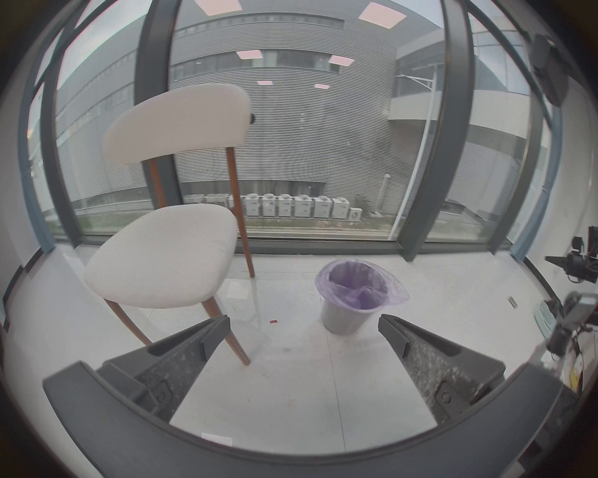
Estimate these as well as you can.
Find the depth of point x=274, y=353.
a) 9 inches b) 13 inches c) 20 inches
c
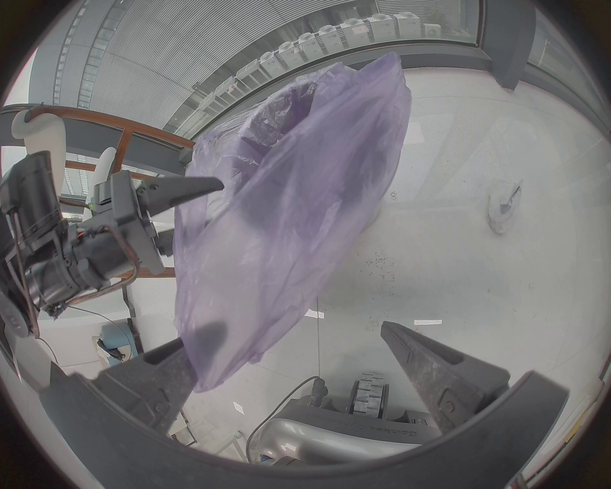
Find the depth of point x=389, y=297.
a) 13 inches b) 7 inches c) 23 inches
a
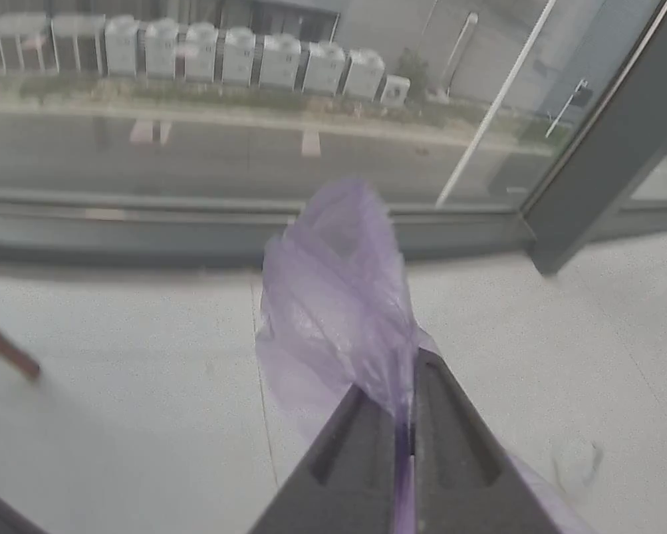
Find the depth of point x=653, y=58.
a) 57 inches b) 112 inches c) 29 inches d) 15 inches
d
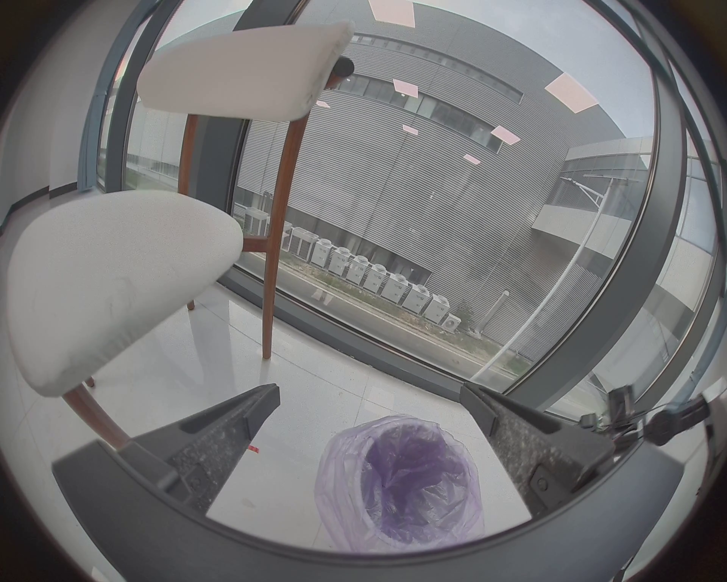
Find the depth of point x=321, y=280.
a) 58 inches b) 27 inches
b
